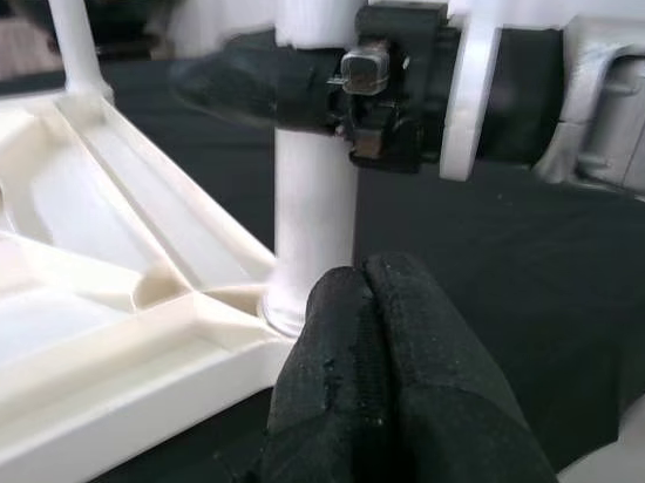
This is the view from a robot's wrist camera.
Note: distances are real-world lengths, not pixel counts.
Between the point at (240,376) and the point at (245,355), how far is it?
Close to 10 mm.
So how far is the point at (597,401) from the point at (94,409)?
Best guess: 237 mm.
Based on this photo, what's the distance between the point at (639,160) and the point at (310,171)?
Roughly 111 mm.
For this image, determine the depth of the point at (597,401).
Somewhere near 243 mm.
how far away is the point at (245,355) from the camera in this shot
Its depth is about 206 mm.
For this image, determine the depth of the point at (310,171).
The depth is 184 mm.
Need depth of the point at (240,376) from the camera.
It's roughly 208 mm from the lens.
